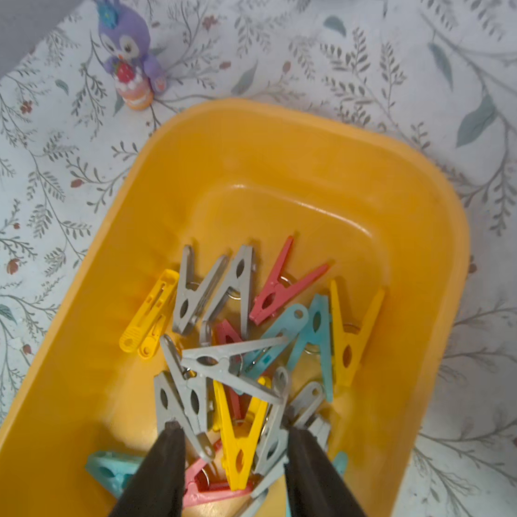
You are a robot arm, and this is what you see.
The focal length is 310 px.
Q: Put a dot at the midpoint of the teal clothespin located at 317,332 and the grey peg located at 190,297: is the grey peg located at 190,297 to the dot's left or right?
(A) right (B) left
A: B
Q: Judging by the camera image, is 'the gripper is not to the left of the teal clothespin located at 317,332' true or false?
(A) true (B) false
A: B
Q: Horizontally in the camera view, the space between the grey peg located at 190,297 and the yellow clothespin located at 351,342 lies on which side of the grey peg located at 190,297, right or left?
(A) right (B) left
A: A
